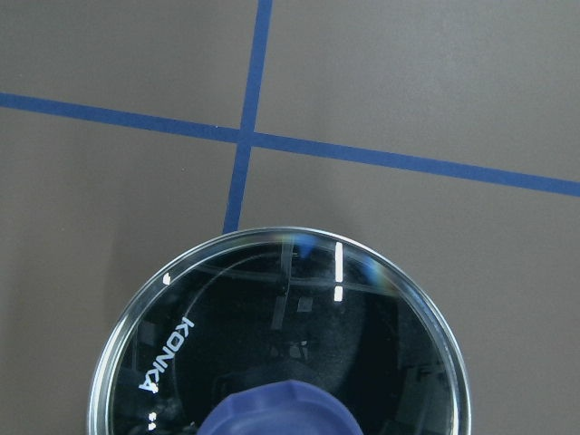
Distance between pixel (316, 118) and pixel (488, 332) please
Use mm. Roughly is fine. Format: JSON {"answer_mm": 185}
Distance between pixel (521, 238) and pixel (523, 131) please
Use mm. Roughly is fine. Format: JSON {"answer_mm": 74}
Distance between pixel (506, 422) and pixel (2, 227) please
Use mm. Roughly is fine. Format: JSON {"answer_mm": 358}
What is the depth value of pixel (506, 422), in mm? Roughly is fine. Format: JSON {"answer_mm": 278}
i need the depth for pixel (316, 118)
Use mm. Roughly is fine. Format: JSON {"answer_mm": 288}
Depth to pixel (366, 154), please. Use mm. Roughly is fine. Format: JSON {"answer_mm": 286}
